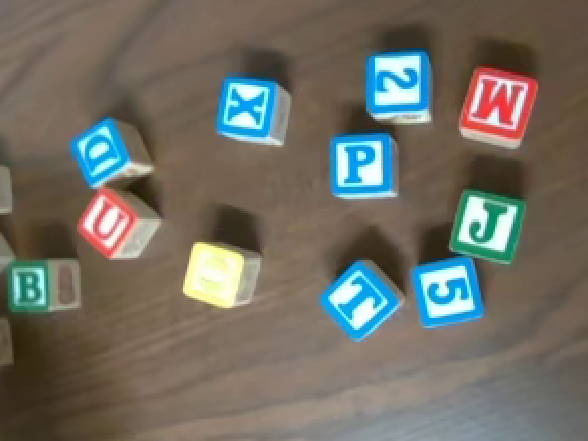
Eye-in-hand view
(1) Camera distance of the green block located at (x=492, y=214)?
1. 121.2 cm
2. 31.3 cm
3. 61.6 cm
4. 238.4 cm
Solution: 2
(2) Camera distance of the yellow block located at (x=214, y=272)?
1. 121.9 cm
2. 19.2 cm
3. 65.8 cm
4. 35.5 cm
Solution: 4
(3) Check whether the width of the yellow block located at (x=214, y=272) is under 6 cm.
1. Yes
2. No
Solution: 1
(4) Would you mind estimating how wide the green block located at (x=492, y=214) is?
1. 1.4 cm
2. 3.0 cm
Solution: 2
